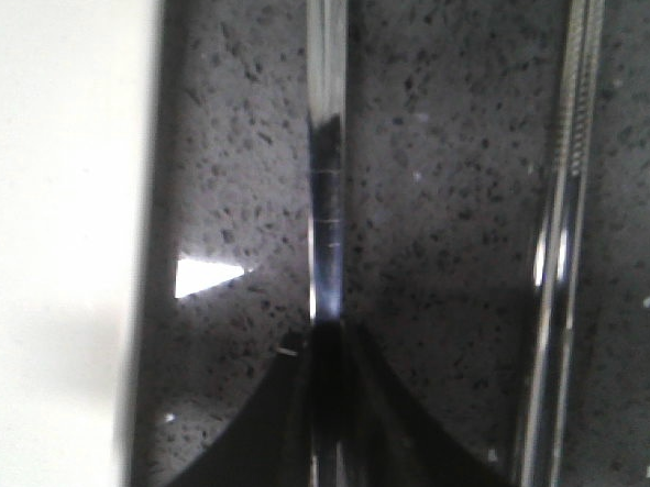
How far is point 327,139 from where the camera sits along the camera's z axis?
0.123m

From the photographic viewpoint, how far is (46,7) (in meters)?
0.117

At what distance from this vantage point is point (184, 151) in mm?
124

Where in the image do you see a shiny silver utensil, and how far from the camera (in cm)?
(325,139), 12.3 cm

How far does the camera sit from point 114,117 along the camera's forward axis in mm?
121

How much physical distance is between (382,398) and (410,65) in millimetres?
75

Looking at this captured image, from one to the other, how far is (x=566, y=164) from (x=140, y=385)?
0.113 m

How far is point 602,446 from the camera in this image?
0.135 meters

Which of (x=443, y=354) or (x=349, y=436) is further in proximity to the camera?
(x=443, y=354)

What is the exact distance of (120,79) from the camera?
0.391 feet

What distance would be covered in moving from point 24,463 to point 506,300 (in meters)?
0.124

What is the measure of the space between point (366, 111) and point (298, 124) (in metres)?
0.016

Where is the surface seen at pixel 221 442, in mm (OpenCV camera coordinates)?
(-14, 27, 75)

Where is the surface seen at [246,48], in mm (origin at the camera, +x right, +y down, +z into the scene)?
(-18, -44, 121)

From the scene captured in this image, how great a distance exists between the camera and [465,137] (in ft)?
0.407

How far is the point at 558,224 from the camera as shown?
0.416 ft

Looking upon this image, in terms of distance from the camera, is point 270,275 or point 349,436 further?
point 270,275
